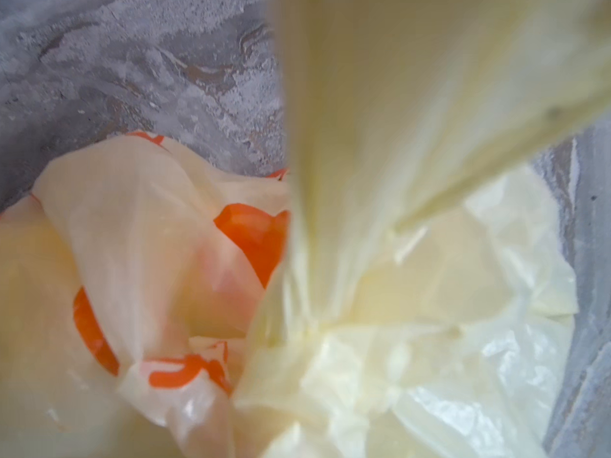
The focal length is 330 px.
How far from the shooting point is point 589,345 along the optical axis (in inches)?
7.85

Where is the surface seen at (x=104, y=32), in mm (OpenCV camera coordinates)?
(-119, -108, 188)

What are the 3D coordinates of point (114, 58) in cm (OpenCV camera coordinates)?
(-11.1, -9.2, 18.4)

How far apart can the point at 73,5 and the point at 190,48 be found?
0.07m

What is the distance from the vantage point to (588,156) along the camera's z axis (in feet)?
0.83

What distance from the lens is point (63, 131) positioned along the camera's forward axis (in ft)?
0.53

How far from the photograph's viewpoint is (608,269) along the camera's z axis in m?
0.22

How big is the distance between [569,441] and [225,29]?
0.947 feet

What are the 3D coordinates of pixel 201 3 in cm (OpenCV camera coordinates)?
(-6.8, -13.5, 21.5)

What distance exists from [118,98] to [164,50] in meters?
0.04

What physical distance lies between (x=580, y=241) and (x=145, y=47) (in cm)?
28.7

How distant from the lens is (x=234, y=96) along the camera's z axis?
0.645 feet

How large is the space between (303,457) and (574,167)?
0.27 meters

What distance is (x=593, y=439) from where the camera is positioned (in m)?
0.18

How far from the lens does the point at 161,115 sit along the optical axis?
17.9 cm

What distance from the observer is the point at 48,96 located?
6.50 inches

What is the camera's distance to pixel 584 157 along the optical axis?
0.828 ft
